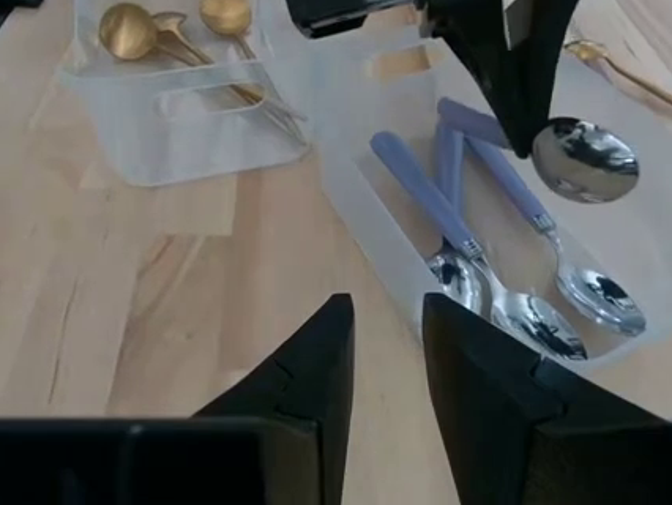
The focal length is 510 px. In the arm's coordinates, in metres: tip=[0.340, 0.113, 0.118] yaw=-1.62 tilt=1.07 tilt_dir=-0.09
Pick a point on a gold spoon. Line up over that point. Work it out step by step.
Gold spoon: pixel (587, 49)
Spot straight below the gripper: (352, 483)
Gap right in the image ≈ 0.210 m
Gap up in the image ≈ 0.353 m
Image right, in the arm's axes = (cos(yaw), sin(yaw)) = (cos(-1.62), sin(-1.62)) = (-0.049, -0.999)
Image up, in the arm's axes = (-sin(yaw), cos(yaw)) = (0.999, -0.049)
Move = gap right * image right + gap up * image up = 0.210 * (-0.049, -0.999) + 0.353 * (0.999, -0.049) = (0.342, -0.227) m
Target = tip + move = (0.340, 0.113) + (0.342, -0.227) = (0.682, -0.114) m
Length of the move = sqrt(0.342^2 + (-0.227)^2) = 0.410 m
Already lined up (within 0.02 m)? 0.410 >= 0.02, so no
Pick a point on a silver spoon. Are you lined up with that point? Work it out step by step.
Silver spoon: pixel (524, 313)
Spot straight below the gripper: (352, 483)
Gap right in the image ≈ 0.085 m
Gap up in the image ≈ 0.075 m
Image right, in the arm's axes = (cos(yaw), sin(yaw)) = (cos(-1.62), sin(-1.62)) = (-0.049, -0.999)
Image up, in the arm's axes = (-sin(yaw), cos(yaw)) = (0.999, -0.049)
Move = gap right * image right + gap up * image up = 0.085 * (-0.049, -0.999) + 0.075 * (0.999, -0.049) = (0.071, -0.089) m
Target = tip + move = (0.340, 0.113) + (0.071, -0.089) = (0.411, 0.024) m
Length of the move = sqrt(0.071^2 + (-0.089)^2) = 0.114 m
Lined up (within 0.02 m)? 0.114 >= 0.02, so no
